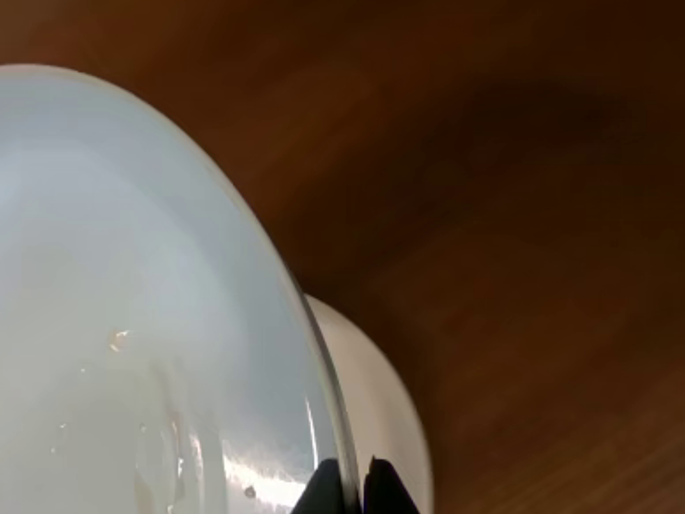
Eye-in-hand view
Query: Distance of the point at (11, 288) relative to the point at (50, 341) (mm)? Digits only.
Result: 18
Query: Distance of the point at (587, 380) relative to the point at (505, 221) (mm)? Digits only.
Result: 79
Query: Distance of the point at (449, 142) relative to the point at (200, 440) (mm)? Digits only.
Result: 198
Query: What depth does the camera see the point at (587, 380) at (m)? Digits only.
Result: 0.242
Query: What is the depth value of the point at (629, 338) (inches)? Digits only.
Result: 9.6
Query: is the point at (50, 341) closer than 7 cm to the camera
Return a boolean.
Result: False
